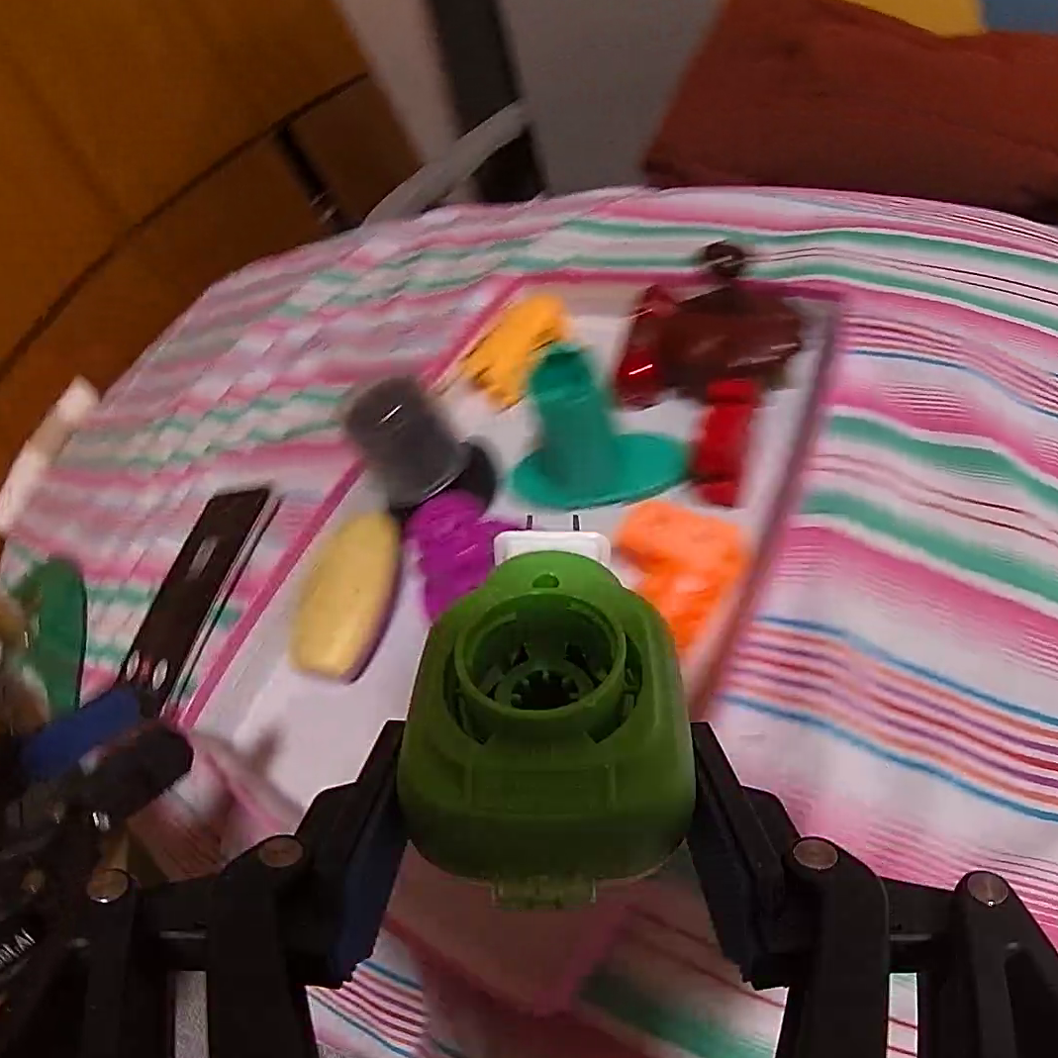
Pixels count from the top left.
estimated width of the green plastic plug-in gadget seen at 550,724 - 5 centimeters
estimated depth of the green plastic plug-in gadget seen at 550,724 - 9 centimeters
